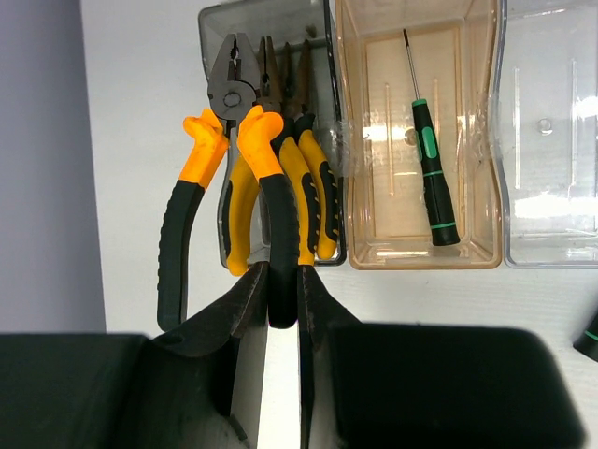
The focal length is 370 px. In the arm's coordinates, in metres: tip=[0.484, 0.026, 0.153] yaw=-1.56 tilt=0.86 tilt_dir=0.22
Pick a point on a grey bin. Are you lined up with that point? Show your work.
Grey bin: pixel (272, 17)
Spot straight below the gripper: (310, 256)
Offset right in the image ~ -0.029 m
Offset up in the image ~ 0.147 m
Image right, in the arm's axes = (cos(yaw), sin(yaw)) = (cos(-1.56), sin(-1.56)) = (0.011, -1.000)
Image up, in the arm's axes = (-sin(yaw), cos(yaw)) = (1.000, 0.011)
Move = offset right * image right + offset up * image up = -0.029 * (0.011, -1.000) + 0.147 * (1.000, 0.011) = (0.147, 0.031) m
Goal = tip + move = (0.484, 0.026) + (0.147, 0.031) = (0.631, 0.057) m
Length of the move = sqrt(0.147**2 + 0.031**2) = 0.150 m
Lined up (within 0.02 m)? 0.150 >= 0.02, so no
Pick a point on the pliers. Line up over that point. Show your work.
Pliers: pixel (278, 220)
Spot straight below the gripper: (310, 256)
Offset right in the image ~ 0.003 m
Offset up in the image ~ 0.021 m
Image right, in the arm's axes = (cos(yaw), sin(yaw)) = (cos(-1.56), sin(-1.56)) = (0.011, -1.000)
Image up, in the arm's axes = (-sin(yaw), cos(yaw)) = (1.000, 0.011)
Move = offset right * image right + offset up * image up = 0.003 * (0.011, -1.000) + 0.021 * (1.000, 0.011) = (0.021, -0.003) m
Goal = tip + move = (0.484, 0.026) + (0.021, -0.003) = (0.505, 0.023) m
Length of the move = sqrt(0.021**2 + (-0.003)**2) = 0.021 m
Lined up to begin with (within 0.02 m)? 0.021 >= 0.02, so no
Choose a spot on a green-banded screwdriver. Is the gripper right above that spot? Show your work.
Green-banded screwdriver: pixel (432, 179)
Spot straight below the gripper: (310, 256)
Offset right in the image ~ 0.071 m
Offset up in the image ~ 0.046 m
Image right, in the arm's axes = (cos(yaw), sin(yaw)) = (cos(-1.56), sin(-1.56)) = (0.011, -1.000)
Image up, in the arm's axes = (-sin(yaw), cos(yaw)) = (1.000, 0.011)
Move = offset right * image right + offset up * image up = 0.071 * (0.011, -1.000) + 0.046 * (1.000, 0.011) = (0.047, -0.070) m
Goal = tip + move = (0.484, 0.026) + (0.047, -0.070) = (0.531, -0.044) m
Length of the move = sqrt(0.047**2 + (-0.070)**2) = 0.084 m
Lined up (within 0.02 m)? 0.084 >= 0.02, so no
